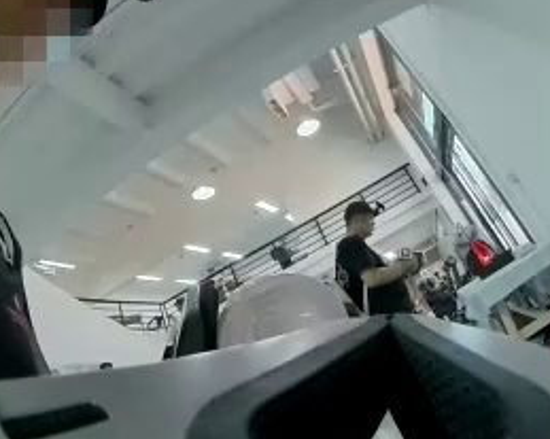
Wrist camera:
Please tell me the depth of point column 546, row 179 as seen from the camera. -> The depth is 1.39 m.
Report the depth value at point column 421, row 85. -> The depth is 2.77 m.
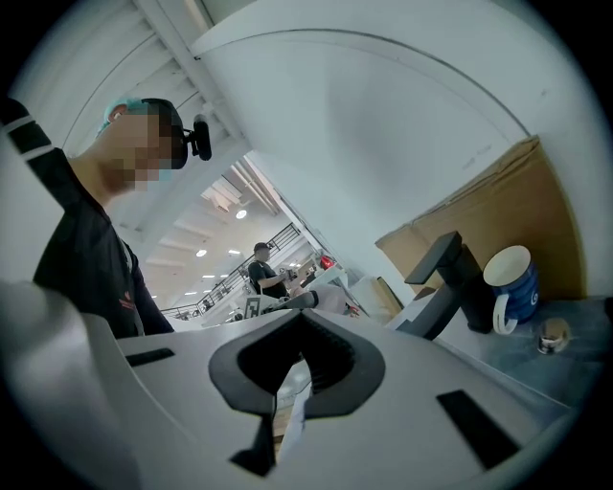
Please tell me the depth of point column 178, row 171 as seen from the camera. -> The depth is 1.37 m.
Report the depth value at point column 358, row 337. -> The depth is 0.07 m.
